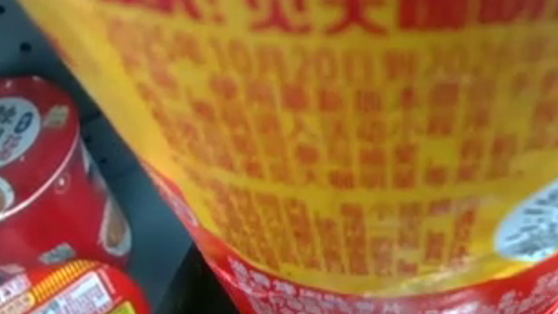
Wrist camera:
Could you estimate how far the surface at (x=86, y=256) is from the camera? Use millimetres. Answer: approximately 331mm
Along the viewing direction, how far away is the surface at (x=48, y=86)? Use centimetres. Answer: approximately 32.4cm
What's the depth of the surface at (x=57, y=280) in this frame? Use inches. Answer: approximately 9.8in
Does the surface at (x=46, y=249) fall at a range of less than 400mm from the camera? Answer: yes
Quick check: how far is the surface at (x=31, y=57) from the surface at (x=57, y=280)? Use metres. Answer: approximately 0.143m
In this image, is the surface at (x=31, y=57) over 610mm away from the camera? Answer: no
